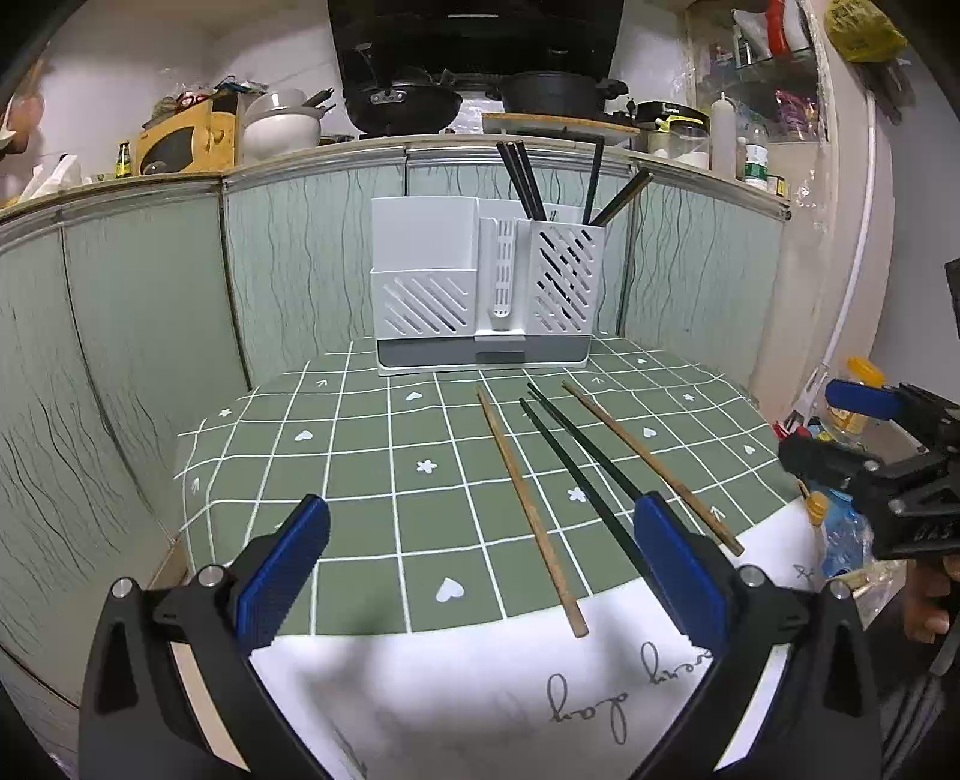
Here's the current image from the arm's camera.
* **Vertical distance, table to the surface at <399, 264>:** 11 centimetres
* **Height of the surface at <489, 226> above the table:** 15 centimetres
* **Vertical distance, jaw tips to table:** 8 centimetres
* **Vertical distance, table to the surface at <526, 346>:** 3 centimetres
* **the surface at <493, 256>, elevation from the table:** 12 centimetres
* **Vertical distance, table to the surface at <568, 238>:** 15 centimetres
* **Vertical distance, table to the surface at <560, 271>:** 11 centimetres
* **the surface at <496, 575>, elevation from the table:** 0 centimetres
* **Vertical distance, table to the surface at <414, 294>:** 9 centimetres
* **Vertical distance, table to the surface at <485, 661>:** 0 centimetres
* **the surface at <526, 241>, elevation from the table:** 14 centimetres
